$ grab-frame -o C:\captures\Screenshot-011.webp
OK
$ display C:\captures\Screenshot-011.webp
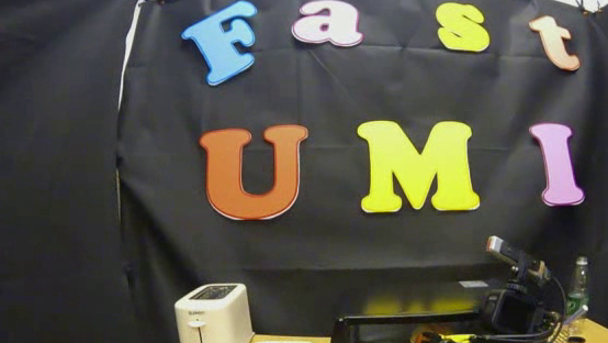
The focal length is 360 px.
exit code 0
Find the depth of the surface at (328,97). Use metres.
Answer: 1.014 metres
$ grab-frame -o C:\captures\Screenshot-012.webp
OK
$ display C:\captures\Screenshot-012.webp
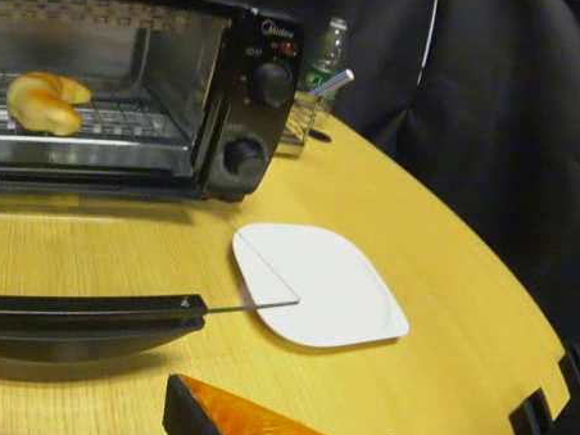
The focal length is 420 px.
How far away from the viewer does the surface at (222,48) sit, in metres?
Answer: 0.266 metres
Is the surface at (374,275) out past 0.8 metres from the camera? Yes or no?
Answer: No
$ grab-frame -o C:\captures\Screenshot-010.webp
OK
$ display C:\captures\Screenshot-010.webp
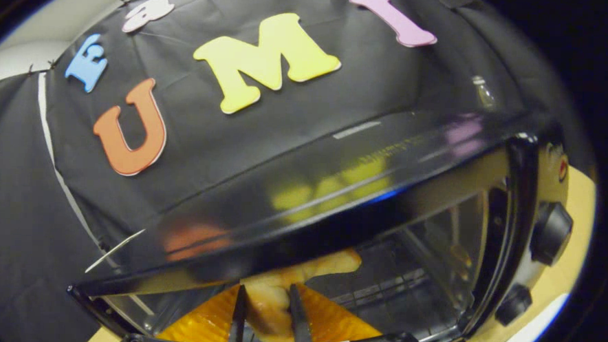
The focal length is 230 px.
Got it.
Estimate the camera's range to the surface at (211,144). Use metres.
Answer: 0.576 metres
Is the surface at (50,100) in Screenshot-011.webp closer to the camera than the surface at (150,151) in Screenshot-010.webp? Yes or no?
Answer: No
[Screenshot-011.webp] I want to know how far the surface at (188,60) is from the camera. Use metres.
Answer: 1.080 metres
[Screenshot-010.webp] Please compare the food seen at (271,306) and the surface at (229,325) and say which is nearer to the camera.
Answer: The surface at (229,325)
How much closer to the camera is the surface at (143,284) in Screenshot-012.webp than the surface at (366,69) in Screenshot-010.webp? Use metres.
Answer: 0.295 metres
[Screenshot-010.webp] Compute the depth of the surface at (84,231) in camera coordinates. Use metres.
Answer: 0.523 metres
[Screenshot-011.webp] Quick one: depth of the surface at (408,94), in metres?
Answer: 0.997 metres
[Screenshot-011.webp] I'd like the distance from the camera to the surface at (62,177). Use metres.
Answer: 0.768 metres
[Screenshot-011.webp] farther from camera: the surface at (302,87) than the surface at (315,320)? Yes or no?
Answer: Yes
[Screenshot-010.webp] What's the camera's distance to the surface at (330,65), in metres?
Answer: 0.549 metres
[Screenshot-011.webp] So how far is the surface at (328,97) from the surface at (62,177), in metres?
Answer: 0.777 metres
